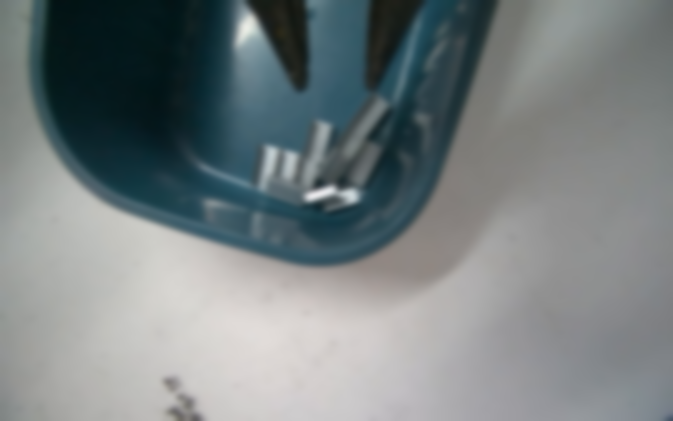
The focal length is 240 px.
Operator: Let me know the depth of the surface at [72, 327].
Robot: About 177 mm
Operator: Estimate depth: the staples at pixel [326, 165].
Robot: About 150 mm
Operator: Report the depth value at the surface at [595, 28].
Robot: About 143 mm
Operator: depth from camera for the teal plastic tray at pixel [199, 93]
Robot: About 150 mm
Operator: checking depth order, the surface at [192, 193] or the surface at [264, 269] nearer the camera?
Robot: The surface at [192, 193]
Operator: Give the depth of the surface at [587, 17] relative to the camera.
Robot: About 142 mm
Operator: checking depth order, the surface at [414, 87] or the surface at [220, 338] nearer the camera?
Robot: The surface at [414, 87]
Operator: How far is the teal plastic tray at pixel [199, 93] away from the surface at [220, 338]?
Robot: About 158 mm
